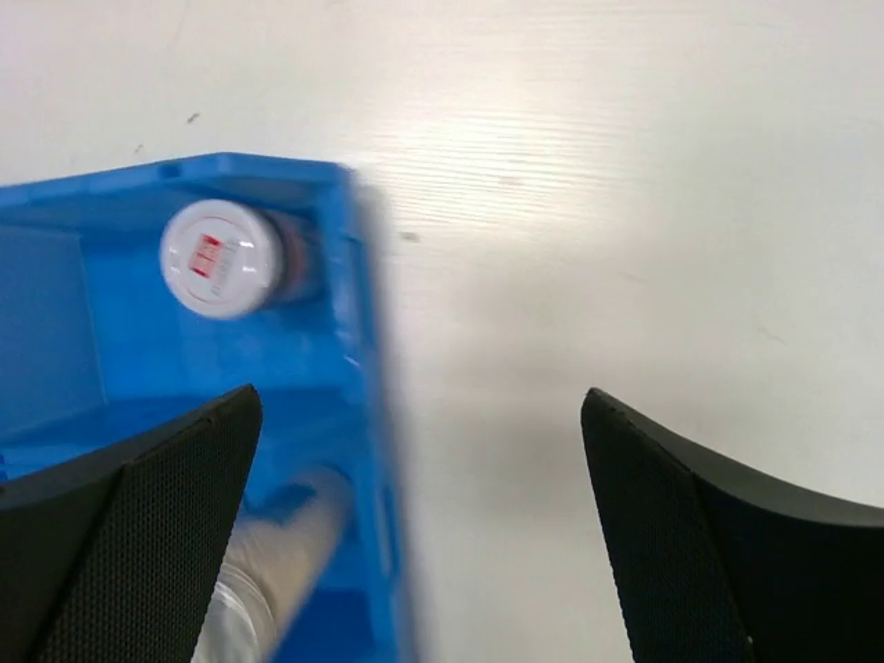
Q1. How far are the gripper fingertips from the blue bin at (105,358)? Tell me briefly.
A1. 36cm.

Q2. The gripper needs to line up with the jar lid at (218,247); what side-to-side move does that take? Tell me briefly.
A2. Probably 11cm to the left.

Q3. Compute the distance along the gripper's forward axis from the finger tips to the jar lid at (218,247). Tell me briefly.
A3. Looks like 13cm.

